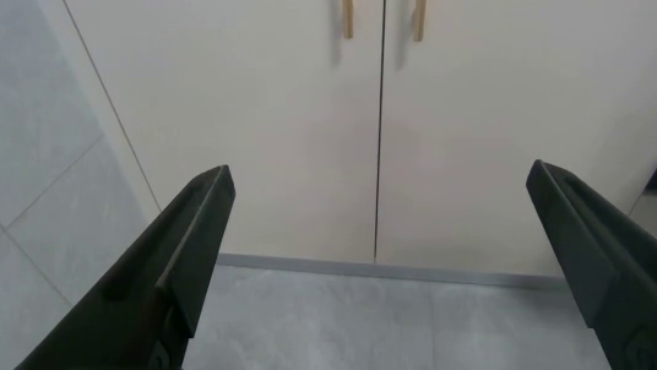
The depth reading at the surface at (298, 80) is 544 mm.
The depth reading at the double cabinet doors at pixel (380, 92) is 540 mm.
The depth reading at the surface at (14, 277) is 527 mm.
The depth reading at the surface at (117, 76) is 583 mm.
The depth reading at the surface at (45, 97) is 552 mm.
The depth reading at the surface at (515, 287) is 829 mm.
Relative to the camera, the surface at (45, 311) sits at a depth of 578 mm.
